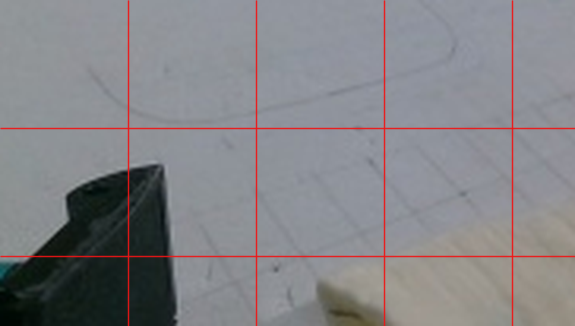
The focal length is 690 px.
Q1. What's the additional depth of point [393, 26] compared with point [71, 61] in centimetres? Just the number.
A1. 5.0

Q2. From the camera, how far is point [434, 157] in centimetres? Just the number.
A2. 22.2

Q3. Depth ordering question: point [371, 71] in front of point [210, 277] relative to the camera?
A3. No.

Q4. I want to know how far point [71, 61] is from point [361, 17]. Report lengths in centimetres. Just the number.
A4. 11.4

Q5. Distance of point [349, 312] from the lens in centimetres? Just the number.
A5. 14.7

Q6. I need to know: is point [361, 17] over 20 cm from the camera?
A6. Yes.

